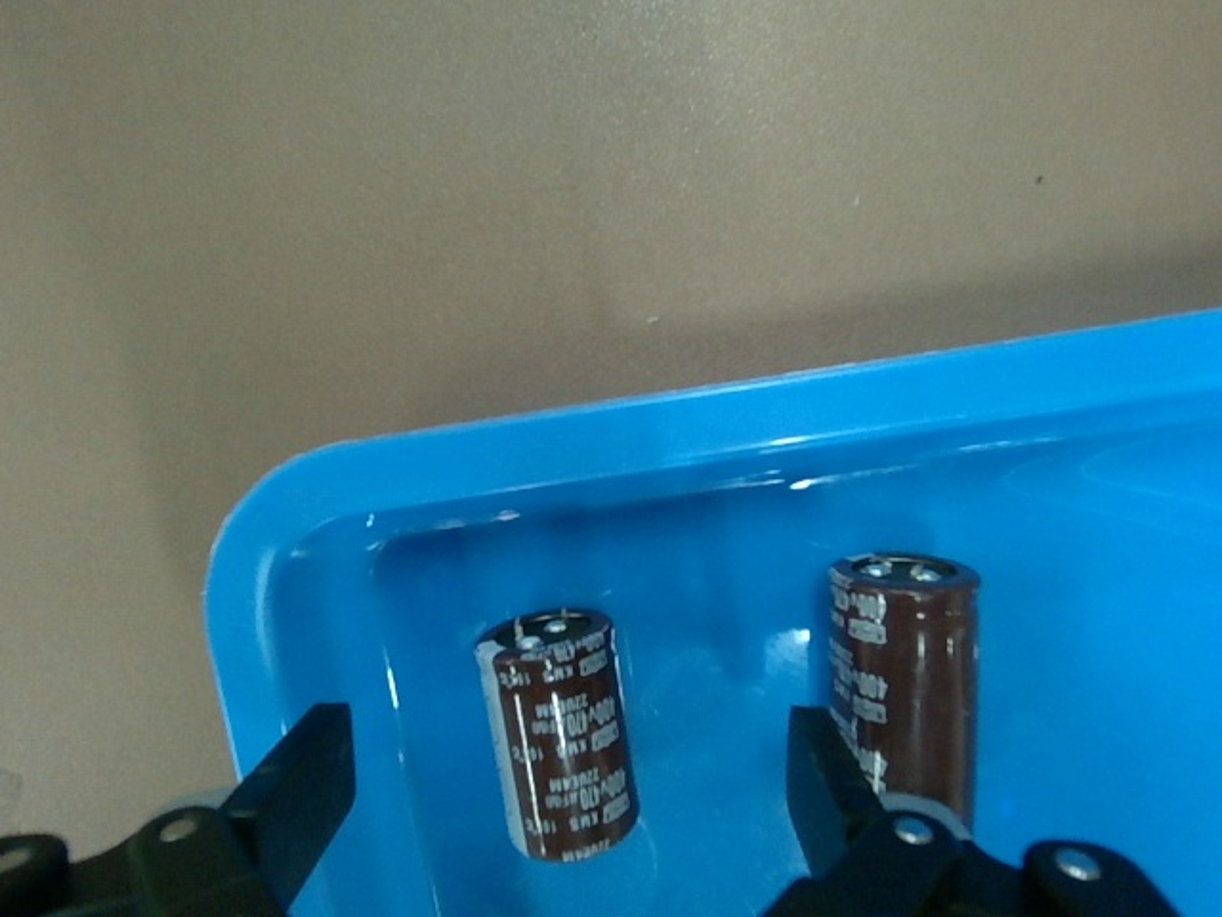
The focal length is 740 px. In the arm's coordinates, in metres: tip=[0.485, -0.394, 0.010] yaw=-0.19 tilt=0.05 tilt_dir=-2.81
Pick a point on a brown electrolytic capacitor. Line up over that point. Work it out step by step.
Brown electrolytic capacitor: at (564, 736)
Where the gripper would land: (570, 746)
Offset right in the image ≈ 0.000 m
Offset up in the image ≈ 0.010 m
Image right, in the arm's axes = (cos(yaw), sin(yaw)) = (cos(-0.19), sin(-0.19)) = (0.982, -0.189)
Image up, in the arm's axes = (-sin(yaw), cos(yaw)) = (0.189, 0.982)
Move = offset right × image right + offset up × image up = 0.000 × (0.982, -0.189) + 0.010 × (0.189, 0.982) = (0.002, 0.010) m
Goal = tip + move = (0.485, -0.394) + (0.002, 0.010) = (0.487, -0.384) m
Distance to move = √(0.002² + 0.010²) = 0.010 m
Lined up before the move (within 0.02 m)? 0.010 < 0.02, so yes
